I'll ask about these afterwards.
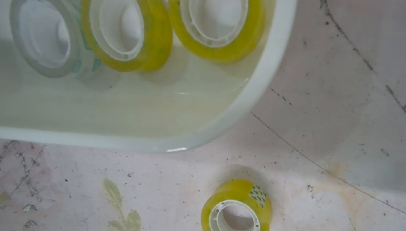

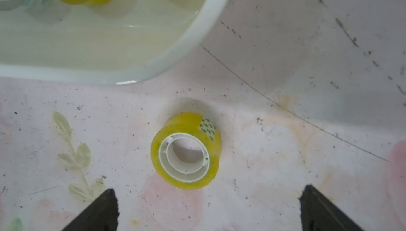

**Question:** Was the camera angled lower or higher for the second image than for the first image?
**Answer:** Lower

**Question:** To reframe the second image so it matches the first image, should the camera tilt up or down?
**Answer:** Up

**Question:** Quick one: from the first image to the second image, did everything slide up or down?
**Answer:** Up

